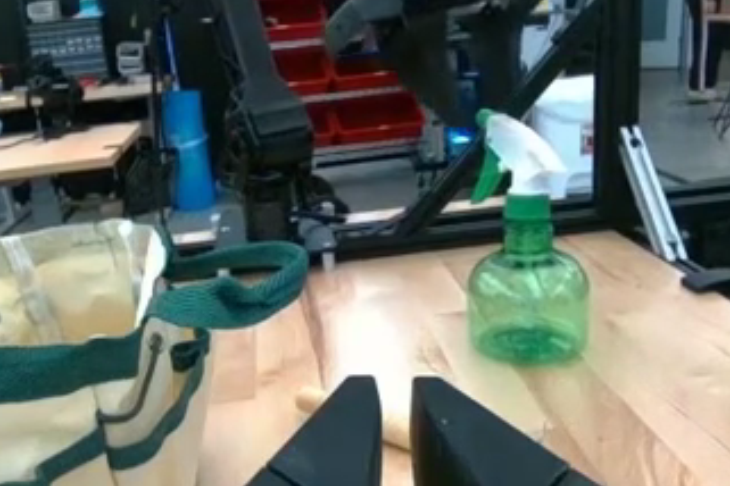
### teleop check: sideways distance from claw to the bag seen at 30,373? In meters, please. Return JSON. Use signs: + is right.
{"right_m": -0.115}

